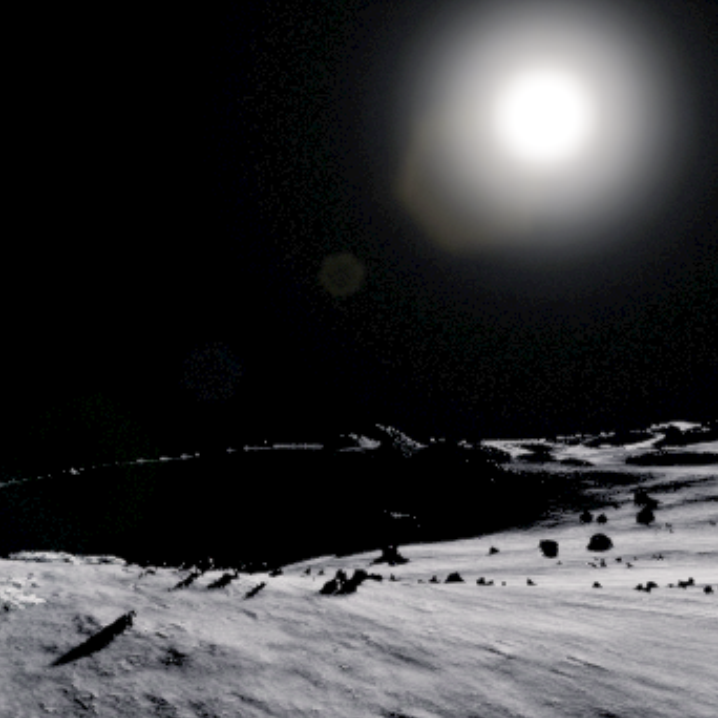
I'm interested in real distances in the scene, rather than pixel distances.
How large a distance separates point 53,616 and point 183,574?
18.4ft

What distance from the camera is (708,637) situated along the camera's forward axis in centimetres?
1715

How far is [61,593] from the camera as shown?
1579 centimetres

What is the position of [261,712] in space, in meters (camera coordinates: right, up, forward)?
(-1.58, -5.39, 10.45)

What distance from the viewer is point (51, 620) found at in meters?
13.5

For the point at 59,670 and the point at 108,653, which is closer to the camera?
the point at 59,670

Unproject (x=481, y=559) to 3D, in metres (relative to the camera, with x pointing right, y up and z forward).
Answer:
(9.18, -15.94, 55.83)

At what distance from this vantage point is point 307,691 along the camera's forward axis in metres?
11.4

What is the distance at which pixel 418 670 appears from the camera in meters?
12.8

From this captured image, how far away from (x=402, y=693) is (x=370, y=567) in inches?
1829

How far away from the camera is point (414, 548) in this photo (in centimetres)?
7261

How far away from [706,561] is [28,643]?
42.8 metres

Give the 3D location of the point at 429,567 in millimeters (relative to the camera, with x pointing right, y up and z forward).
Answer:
(4789, -15781, 52591)

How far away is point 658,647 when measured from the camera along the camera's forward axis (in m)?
15.8

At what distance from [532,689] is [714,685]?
3660mm

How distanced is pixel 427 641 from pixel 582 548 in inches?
1909

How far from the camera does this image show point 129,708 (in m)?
10.1

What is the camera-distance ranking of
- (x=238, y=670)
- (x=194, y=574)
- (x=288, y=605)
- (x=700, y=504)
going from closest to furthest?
(x=238, y=670) → (x=288, y=605) → (x=194, y=574) → (x=700, y=504)

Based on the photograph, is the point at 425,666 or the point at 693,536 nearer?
the point at 425,666

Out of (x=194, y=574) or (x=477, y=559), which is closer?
(x=194, y=574)

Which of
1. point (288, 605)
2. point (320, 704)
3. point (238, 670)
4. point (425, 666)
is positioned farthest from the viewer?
point (288, 605)

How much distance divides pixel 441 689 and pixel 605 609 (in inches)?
374

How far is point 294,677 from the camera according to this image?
11.9 meters
